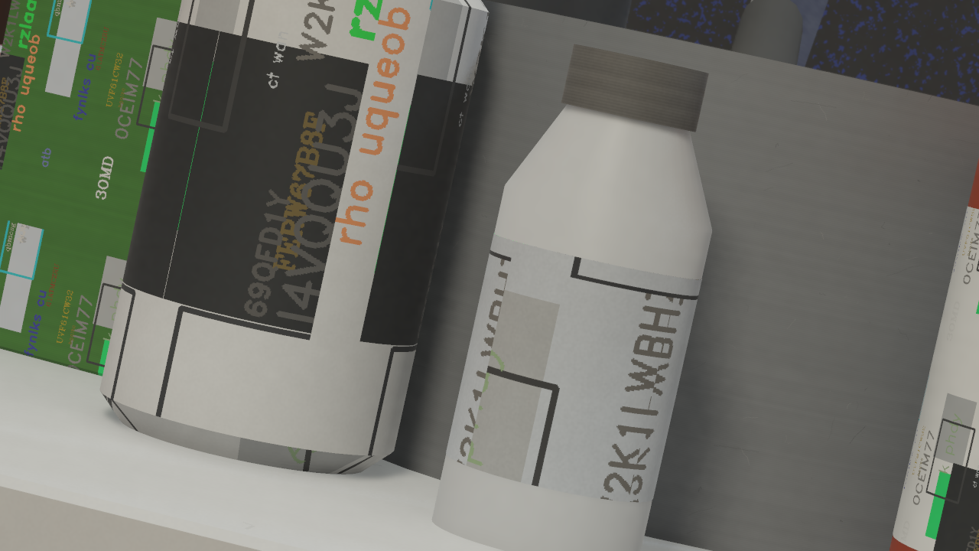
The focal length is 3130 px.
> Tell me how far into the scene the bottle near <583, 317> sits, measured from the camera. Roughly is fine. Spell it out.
sixty-six centimetres
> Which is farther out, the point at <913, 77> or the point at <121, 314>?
the point at <913, 77>
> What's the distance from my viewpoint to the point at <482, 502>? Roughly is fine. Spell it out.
sixty-seven centimetres
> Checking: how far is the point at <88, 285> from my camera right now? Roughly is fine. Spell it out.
eighty-one centimetres
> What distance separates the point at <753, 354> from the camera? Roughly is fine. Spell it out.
seventy-three centimetres
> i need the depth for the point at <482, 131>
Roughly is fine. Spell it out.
seventy-five centimetres
